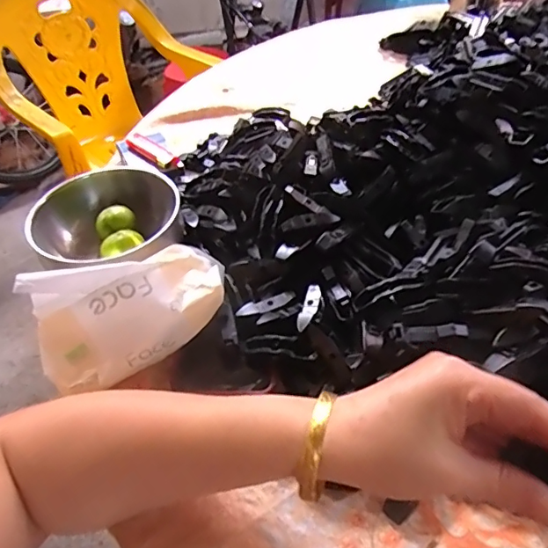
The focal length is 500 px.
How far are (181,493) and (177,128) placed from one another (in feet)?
1.538

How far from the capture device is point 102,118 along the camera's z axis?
4.603 ft

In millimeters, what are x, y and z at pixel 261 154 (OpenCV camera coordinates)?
(-13, -124, 509)

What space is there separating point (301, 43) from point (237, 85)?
0.178 meters

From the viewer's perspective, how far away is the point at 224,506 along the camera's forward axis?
32.4 centimetres

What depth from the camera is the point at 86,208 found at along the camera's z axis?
0.465 m

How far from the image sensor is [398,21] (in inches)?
35.43

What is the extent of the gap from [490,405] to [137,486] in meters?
0.193

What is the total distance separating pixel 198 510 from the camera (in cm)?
32.3

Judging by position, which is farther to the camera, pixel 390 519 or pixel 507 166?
pixel 507 166

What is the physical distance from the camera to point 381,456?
0.781ft

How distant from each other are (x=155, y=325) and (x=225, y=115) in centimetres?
40.3

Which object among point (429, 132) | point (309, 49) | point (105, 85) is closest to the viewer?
point (429, 132)

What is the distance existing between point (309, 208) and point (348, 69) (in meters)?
0.525

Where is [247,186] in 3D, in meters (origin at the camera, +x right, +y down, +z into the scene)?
(-0.025, -0.084, 0.467)

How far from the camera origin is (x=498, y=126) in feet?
1.454

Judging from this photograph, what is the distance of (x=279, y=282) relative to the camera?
0.412 meters

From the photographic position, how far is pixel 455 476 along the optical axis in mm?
233

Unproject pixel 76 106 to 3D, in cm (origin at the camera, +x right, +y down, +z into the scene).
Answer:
(-54.1, -45.8, 133.1)

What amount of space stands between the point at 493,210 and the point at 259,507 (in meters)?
0.295

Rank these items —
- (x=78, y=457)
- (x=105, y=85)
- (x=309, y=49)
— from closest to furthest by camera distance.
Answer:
(x=78, y=457), (x=309, y=49), (x=105, y=85)

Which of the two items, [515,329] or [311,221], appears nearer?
[515,329]
